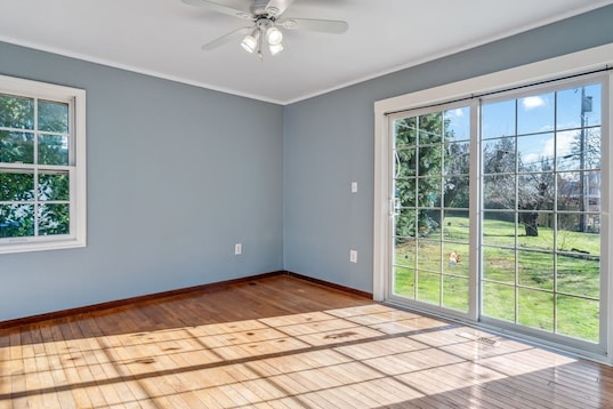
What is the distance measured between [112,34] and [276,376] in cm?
292

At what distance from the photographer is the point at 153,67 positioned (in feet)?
11.9

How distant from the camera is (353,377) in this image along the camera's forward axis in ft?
7.50

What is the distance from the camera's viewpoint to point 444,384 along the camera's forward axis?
222 centimetres

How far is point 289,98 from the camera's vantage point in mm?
4799

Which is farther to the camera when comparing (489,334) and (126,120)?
(126,120)

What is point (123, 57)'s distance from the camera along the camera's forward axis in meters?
3.36

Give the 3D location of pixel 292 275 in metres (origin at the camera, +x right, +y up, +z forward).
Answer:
(-0.19, -0.98, 4.91)

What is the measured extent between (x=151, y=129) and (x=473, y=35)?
10.6 ft

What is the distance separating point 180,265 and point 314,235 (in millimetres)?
1664

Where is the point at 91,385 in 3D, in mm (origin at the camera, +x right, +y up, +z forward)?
(-1290, -1086, 2140)

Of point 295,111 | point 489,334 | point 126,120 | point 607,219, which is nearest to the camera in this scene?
point 607,219

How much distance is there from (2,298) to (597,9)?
16.6ft

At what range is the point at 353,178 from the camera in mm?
4125

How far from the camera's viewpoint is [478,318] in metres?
3.16

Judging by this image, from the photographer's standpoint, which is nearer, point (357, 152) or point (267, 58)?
point (267, 58)

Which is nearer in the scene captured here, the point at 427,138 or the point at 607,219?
the point at 607,219

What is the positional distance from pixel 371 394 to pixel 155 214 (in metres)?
2.86

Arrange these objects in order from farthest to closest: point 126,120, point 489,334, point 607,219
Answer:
1. point 126,120
2. point 489,334
3. point 607,219

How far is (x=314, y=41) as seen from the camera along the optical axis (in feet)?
9.80

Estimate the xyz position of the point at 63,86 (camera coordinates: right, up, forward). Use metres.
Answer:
(-2.26, 1.10, 3.23)

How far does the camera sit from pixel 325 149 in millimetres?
4438

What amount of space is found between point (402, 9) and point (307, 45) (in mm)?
881
